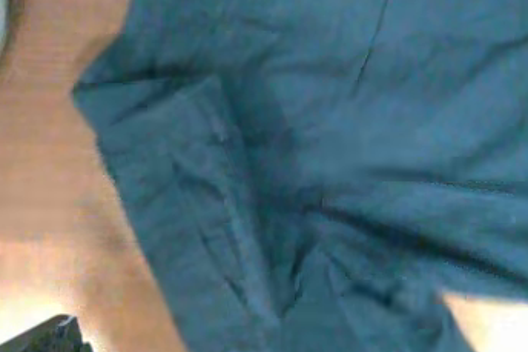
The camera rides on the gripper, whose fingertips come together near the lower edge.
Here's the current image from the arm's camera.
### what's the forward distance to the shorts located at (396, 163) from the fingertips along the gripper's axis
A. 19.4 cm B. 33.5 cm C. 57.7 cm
B

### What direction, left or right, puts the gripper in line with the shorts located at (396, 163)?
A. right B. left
A

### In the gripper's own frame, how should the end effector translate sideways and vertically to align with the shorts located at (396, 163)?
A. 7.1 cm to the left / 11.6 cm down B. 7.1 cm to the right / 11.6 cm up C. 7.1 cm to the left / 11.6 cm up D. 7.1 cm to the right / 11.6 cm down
D

